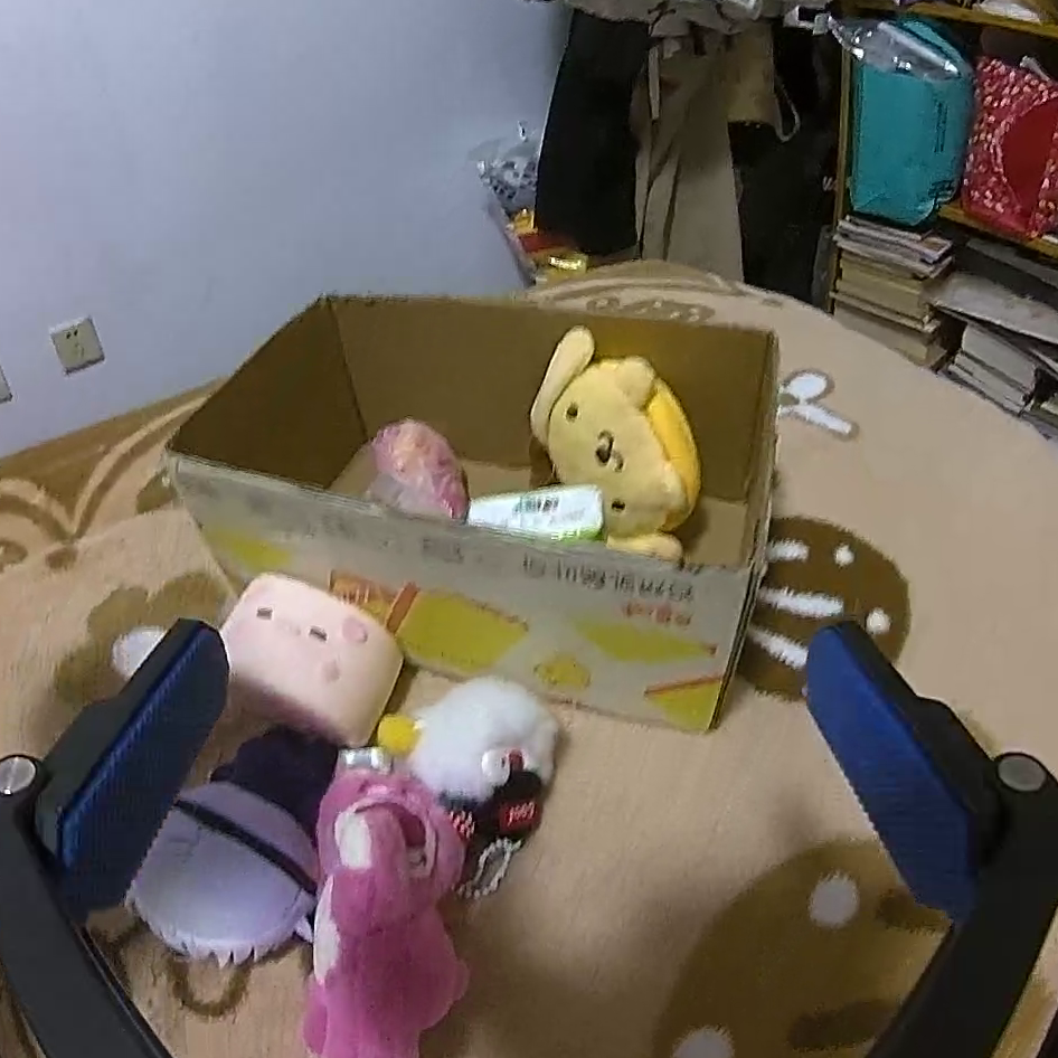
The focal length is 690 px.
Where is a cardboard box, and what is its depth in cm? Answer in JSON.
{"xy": [417, 365], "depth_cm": 38.3}
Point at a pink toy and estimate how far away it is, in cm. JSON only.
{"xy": [311, 662], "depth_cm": 25.7}
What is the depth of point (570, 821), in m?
0.24
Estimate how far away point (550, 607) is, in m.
0.24
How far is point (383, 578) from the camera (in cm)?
26.3
